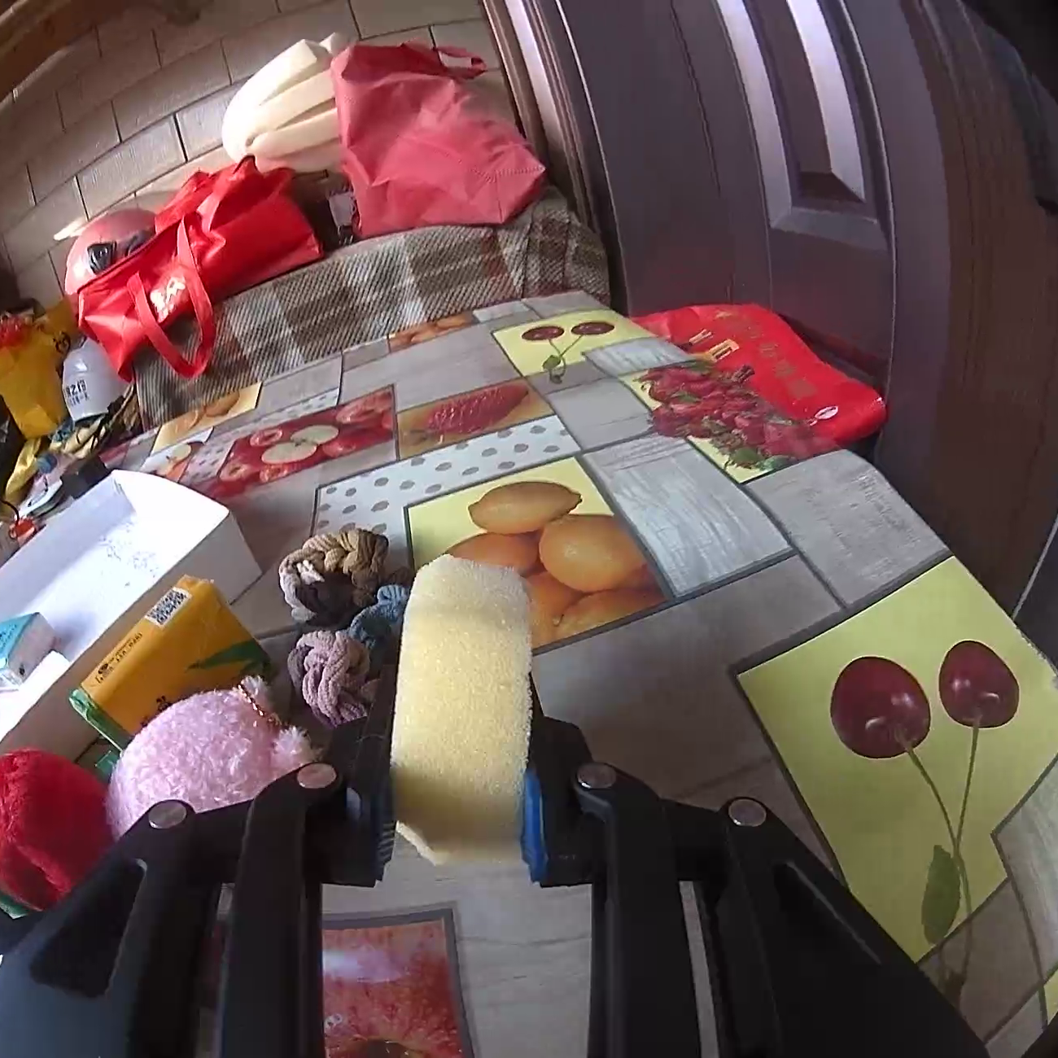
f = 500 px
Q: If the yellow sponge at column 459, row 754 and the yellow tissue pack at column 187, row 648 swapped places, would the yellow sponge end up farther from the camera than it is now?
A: Yes
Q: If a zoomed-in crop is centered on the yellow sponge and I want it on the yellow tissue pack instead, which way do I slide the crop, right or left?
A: Left
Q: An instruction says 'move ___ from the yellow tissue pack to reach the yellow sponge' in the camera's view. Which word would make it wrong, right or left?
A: Left
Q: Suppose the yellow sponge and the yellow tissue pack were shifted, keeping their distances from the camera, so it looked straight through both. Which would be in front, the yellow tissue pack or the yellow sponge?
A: The yellow sponge
